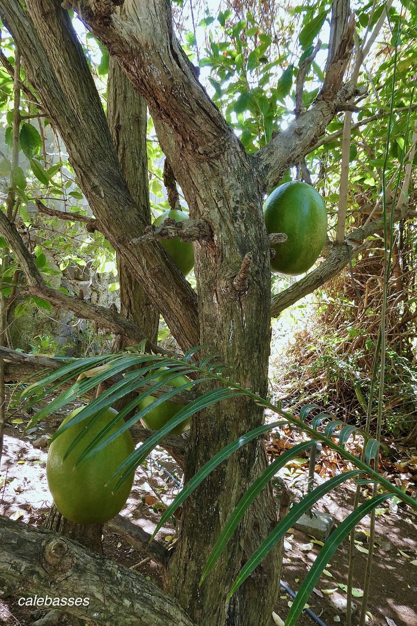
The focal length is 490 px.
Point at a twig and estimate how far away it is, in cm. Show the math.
Location: (302, 79)
Edges: (296, 116), (318, 39)
Size in pixels = sqrt((318 - 296)^2 + (116 - 39)^2) = 80 px
Physical size: about 18.4 cm
Distance = focal length * physical size / size in pixels = 490 * 18.4 / 80 = 112.7 cm
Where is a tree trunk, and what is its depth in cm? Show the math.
Location: (131, 291)
Edges: (93, 547), (120, 66)
Size in pixels = sqrt((120 - 93)^2 + (547 - 66)^2) = 482 px
Physical size: about 136.9 cm
Distance = focal length * physical size / size in pixels = 490 * 136.9 / 482 = 139.2 cm
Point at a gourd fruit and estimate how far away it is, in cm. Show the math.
Location: (90, 472)
Edges: (84, 523), (94, 415)
Size in pixels = sqrt((94 - 84)^2 + (523 - 415)^2) = 108 px
Physical size: about 20.2 cm
Distance = focal length * physical size / size in pixels = 490 * 20.2 / 108 = 91.6 cm
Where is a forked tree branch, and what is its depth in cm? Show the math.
Location: (316, 113)
Edges: (267, 190), (354, 20)
Size in pixels = sqrt((354 - 267)^2 + (190 - 20)^2) = 191 px
Physical size: about 41.5 cm
Distance = focal length * physical size / size in pixels = 490 * 41.5 / 191 = 106.5 cm
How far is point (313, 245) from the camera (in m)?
1.124
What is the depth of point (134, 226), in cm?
112.1
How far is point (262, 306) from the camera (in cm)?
95.9
